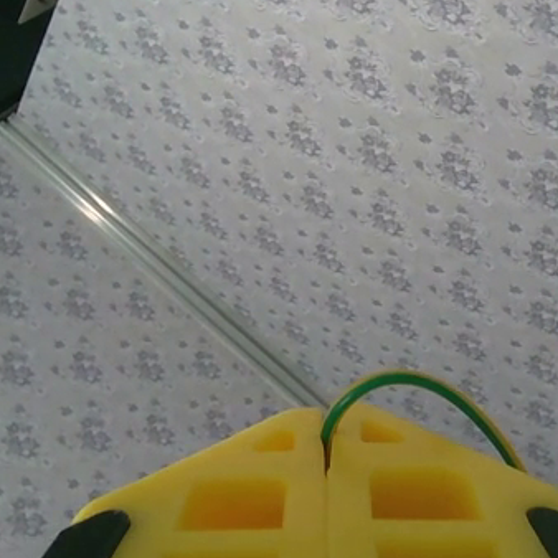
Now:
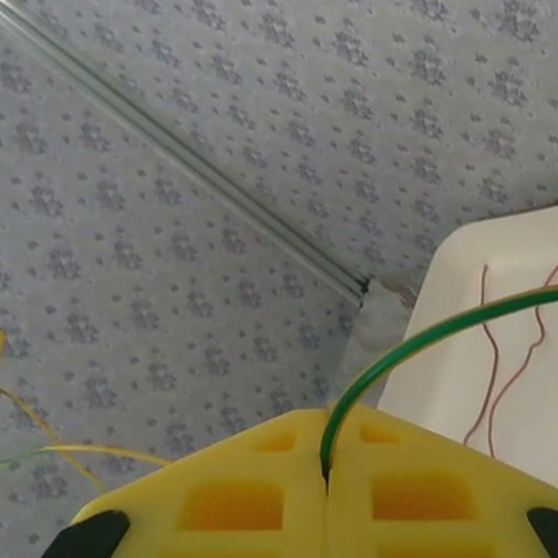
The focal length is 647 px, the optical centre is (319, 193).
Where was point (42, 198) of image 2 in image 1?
[155, 427]
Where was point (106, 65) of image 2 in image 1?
[224, 295]
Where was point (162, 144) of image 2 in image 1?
[269, 372]
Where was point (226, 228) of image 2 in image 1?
hidden
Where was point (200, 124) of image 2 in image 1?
[308, 354]
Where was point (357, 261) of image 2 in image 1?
hidden
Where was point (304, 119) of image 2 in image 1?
[415, 357]
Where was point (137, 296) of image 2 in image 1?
hidden
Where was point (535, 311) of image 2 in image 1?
out of view
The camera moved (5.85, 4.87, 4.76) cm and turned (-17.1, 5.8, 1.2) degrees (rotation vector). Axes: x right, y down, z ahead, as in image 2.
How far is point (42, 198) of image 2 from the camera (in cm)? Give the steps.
In image 1: (155, 427)
Lens distortion: small
Corrected for the turn = (155, 427) rotated by (17.1, -5.8, -1.2) degrees = (98, 232)
Disparity in x = 98 - 42 = 56 px
Pixels from centre = 98 - 319 = -221 px
Depth = (focal length * move right - pixels from centre * move ahead) / disparity = (647 * 5.85 - (-221) * 4.76) / 56 = (3784.95 - (-1051.96)) / 56 = 4836.91 / 56 = 86.4 cm
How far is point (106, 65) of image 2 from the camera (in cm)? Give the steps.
In image 1: (224, 295)
Lens distortion: small
Corrected for the turn = (224, 295) rotated by (17.1, -5.8, -1.2) degrees = (156, 103)
Disparity in x = 156 - 106 = 50 px
Pixels from centre = 156 - 319 = -163 px
Depth = (focal length * move right - pixels from centre * move ahead) / disparity = (647 * 5.85 - (-163) * 4.76) / 50 = (3784.95 - (-775.88)) / 50 = 4560.83 / 50 = 91.2 cm
